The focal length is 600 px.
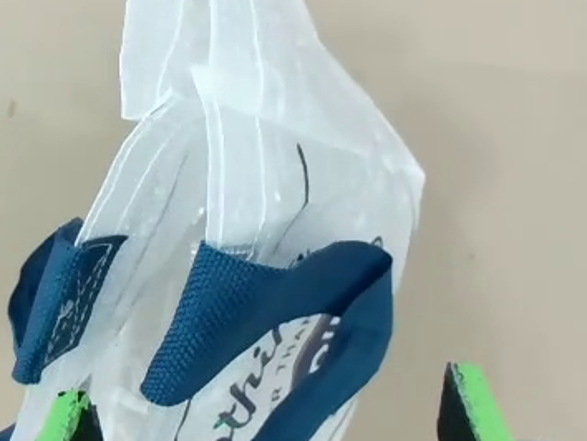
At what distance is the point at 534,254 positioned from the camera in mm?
385

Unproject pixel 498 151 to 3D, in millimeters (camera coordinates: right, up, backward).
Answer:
(136, 46, -386)

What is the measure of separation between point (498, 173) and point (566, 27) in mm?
114

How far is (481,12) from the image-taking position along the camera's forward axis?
1.252 ft

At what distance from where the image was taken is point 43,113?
0.438 metres

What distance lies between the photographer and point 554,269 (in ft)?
1.256

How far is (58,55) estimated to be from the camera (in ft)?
1.424

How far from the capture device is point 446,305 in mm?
397

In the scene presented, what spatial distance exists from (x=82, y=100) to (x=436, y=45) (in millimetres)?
260

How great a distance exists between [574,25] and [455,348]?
0.771ft

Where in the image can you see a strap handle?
(208,324)

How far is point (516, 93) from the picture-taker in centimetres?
38.1

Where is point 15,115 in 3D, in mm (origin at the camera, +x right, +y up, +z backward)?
(-218, 87, -442)

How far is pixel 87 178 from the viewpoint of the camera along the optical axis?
0.435 meters
